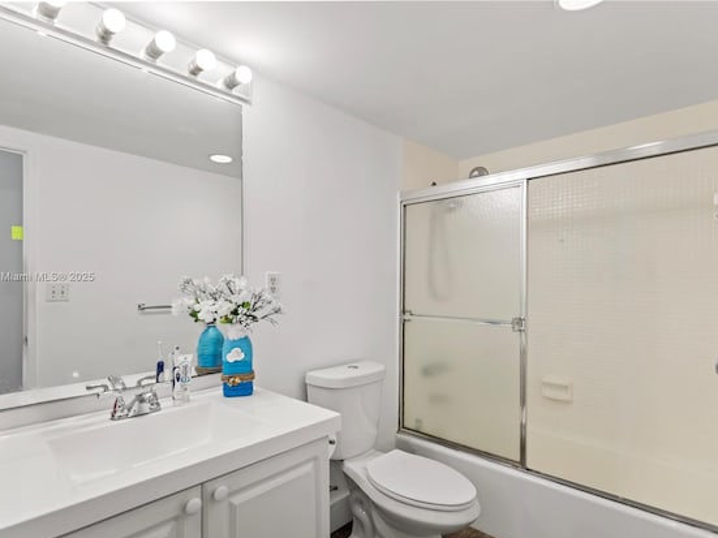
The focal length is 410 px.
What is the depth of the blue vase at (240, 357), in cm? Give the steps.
Opposite edges: (237, 326), (237, 397)
Actual span ≈ 27.1 cm
Apparent span = 397 - 326 = 71 px
Distance from the camera = focal length × actual span / apparent span = 410 × 27.1 / 71 = 156.5 cm
